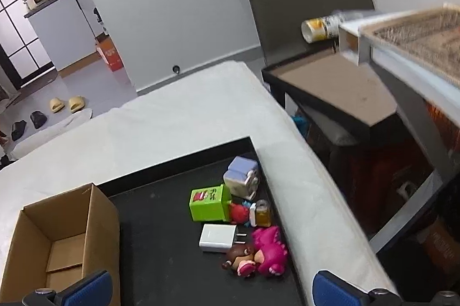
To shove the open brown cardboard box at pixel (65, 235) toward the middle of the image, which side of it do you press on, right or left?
left
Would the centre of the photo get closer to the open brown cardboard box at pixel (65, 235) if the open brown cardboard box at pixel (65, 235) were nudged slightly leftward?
no
